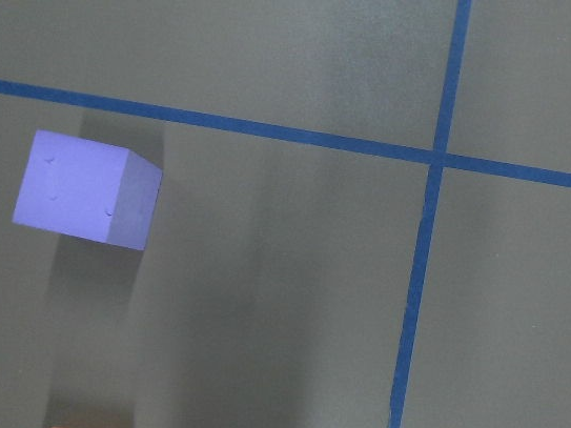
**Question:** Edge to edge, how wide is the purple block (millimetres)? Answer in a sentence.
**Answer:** A grasp on the purple block requires a jaw opening of about 59 millimetres.

